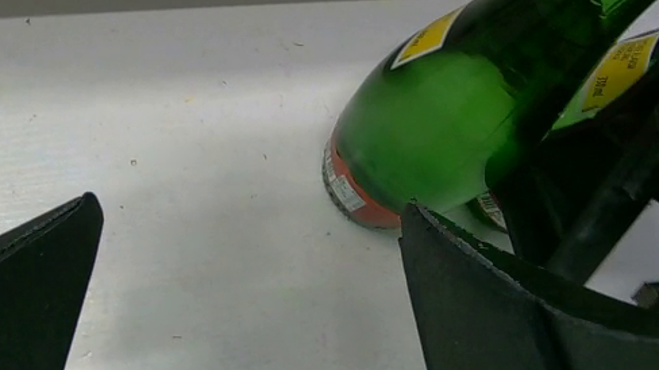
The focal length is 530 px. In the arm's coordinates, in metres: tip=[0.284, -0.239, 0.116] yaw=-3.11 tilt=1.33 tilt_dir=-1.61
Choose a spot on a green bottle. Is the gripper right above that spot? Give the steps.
Green bottle: pixel (470, 92)
Going straight down, the gripper lands at: (199, 282)
Offset right in the picture ≈ 0.069 m
Offset up in the picture ≈ 0.043 m
Picture right, in the arm's axes = (cos(yaw), sin(yaw)) = (cos(-3.11), sin(-3.11)) = (-1.000, -0.032)
Picture up, in the arm's axes = (-sin(yaw), cos(yaw)) = (0.032, -1.000)
Move = offset right × picture right + offset up × picture up = 0.069 × (-1.000, -0.032) + 0.043 × (0.032, -1.000) = (-0.068, -0.045) m
Target = tip + move = (0.284, -0.239) + (-0.068, -0.045) = (0.216, -0.284) m
Length of the move = √((-0.068)² + (-0.045)²) = 0.082 m
Lined up (within 0.02 m)? 0.082 ≥ 0.02, so no
